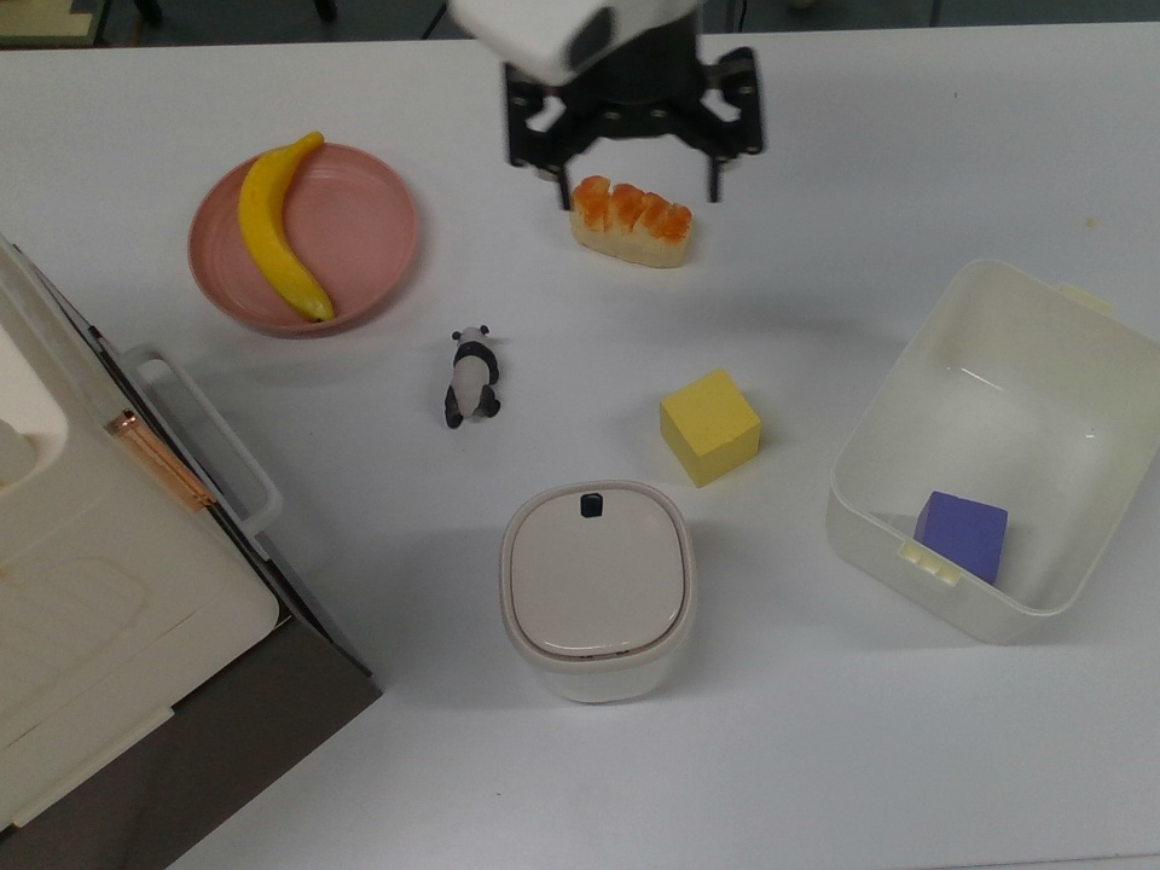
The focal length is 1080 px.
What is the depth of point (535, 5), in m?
0.477
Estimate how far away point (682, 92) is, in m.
0.594
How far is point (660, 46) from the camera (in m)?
0.535
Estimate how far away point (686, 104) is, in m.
0.602
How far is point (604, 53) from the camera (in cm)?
53.3
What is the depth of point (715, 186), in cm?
66.7
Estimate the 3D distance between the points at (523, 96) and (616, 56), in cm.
7.5
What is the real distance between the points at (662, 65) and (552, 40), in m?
0.087
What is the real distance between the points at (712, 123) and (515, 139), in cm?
11.7
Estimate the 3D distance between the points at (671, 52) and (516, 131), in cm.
11.4
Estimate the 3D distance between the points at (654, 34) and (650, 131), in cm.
9.5
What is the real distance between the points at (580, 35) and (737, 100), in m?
0.138
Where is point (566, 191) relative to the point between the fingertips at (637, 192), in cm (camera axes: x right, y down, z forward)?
-4.3, 0.4, -1.9
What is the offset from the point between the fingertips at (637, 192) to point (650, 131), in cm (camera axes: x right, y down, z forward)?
1.2, -2.1, -6.3
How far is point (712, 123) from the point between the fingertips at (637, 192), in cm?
6.9
